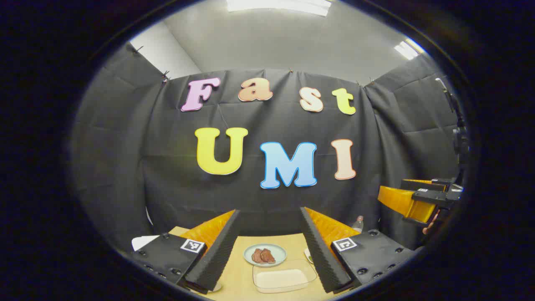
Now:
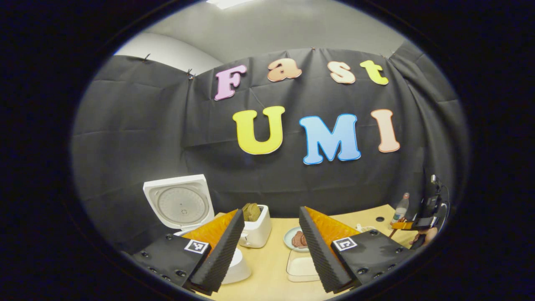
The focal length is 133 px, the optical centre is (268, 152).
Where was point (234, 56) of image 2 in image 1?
[213, 65]
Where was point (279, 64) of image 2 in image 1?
[253, 83]
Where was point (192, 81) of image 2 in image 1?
[165, 85]
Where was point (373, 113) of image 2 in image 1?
[333, 143]
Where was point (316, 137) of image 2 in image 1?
[275, 163]
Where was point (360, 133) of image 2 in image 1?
[318, 161]
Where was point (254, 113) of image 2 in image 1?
[217, 131]
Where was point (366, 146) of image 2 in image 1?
[323, 174]
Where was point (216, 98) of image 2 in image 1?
[183, 108]
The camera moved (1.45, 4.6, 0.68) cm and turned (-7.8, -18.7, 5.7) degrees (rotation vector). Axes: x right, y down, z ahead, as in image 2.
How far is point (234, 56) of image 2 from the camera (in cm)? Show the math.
Same point in image 1: (213, 65)
Lens distortion: too large to triangulate
Depth by eye ≈ 186.2 cm
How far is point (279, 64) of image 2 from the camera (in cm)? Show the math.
Same point in image 1: (253, 83)
Lens distortion: too large to triangulate
Depth by eye ≈ 79.2 cm
